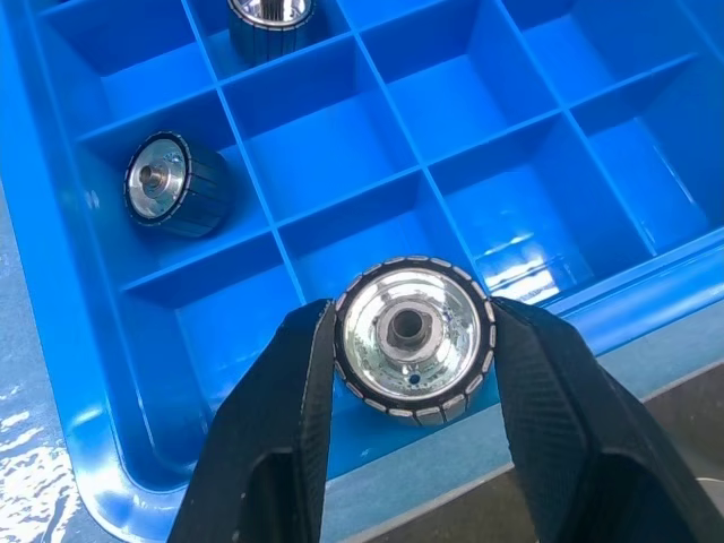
Operator: Is it pixel (362, 376) or pixel (689, 224) that's farther from the camera?
Robot: pixel (689, 224)
Operator: How much farther off is pixel (239, 342) than pixel (42, 229), in metres? Roughly is fine. Just the number.
Robot: 0.04
Operator: Along the viewing direction, how far away is pixel (442, 401), in metres? Roughly is fine. Just the number.
Robot: 0.10
